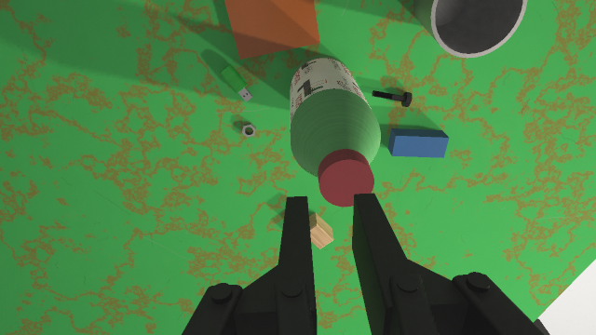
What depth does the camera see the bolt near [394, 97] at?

360 mm

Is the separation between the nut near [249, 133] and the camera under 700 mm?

yes

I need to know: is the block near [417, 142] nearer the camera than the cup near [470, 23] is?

no

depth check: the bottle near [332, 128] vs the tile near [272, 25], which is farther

the tile

